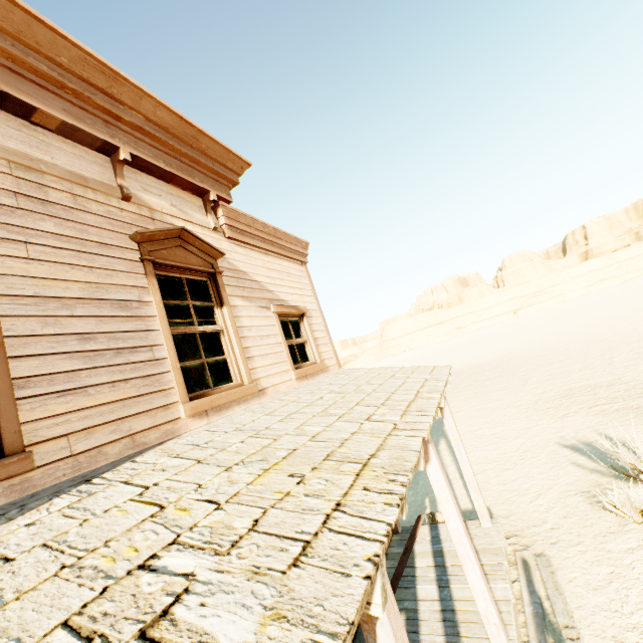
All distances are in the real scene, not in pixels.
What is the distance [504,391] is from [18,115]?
19.1 meters

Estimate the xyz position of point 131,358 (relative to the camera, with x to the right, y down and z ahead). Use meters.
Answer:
(-1.85, 0.36, 3.12)

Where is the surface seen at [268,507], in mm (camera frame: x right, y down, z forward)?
(-285, 1007, 1737)

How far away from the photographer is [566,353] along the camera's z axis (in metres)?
20.8

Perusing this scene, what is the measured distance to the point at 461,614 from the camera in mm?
4312

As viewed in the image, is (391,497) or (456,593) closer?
(391,497)

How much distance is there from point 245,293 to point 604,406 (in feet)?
40.1

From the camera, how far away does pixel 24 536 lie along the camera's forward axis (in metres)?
1.66

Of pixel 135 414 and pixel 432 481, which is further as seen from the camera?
pixel 432 481

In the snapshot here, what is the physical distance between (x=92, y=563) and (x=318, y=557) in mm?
993

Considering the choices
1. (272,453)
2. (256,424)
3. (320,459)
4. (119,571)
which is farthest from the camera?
(256,424)

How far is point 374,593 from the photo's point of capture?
4.34 feet

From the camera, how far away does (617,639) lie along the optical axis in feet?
12.5

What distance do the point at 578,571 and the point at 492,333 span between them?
63011mm

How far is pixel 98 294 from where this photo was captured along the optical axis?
3.06m

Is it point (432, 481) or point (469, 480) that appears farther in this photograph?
point (469, 480)

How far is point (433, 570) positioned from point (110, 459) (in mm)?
5332

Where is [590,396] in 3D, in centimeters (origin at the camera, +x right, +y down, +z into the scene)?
(990, 276, 1184)

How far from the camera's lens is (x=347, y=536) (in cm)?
145

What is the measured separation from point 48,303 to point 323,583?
2.93m

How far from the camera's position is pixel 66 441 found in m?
2.45

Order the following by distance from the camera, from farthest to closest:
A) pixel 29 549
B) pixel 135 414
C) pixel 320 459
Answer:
1. pixel 135 414
2. pixel 320 459
3. pixel 29 549

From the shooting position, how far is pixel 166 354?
348 cm
